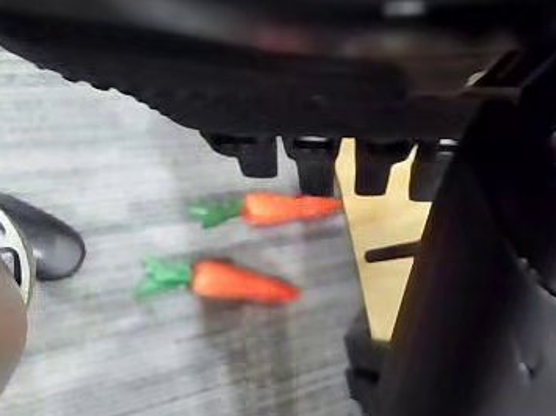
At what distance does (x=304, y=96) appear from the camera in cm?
6.6

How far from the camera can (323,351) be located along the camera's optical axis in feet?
2.219

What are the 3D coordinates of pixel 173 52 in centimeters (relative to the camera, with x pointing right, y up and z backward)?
(-1.1, 1.7, -5.6)

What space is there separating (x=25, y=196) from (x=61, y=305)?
135 mm

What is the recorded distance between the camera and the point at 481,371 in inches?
2.07

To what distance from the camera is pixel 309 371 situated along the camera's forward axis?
0.667 m

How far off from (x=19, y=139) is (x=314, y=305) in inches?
16.40

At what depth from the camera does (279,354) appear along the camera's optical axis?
26.02 inches

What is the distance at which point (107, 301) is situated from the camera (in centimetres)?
62.0

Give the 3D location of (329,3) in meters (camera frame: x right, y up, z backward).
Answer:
(0.005, 0.019, -0.046)

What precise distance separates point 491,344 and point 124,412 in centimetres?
64.0

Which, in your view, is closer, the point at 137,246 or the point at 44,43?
the point at 44,43

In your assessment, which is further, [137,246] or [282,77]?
[137,246]

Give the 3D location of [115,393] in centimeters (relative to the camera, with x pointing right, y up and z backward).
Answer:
(-19.5, -22.8, -60.8)

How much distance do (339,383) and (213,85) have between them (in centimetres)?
67.8

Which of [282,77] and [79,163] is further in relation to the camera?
[79,163]

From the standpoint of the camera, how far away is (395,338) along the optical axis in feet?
0.244

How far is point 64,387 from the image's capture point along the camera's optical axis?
1.961 feet

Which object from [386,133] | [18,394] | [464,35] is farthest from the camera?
[18,394]

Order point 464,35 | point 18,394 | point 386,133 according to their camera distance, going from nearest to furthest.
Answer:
point 464,35 < point 386,133 < point 18,394

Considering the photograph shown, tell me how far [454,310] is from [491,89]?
0.028 meters

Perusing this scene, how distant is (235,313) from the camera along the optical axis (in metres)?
0.653

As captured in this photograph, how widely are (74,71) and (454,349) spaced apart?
0.195 ft
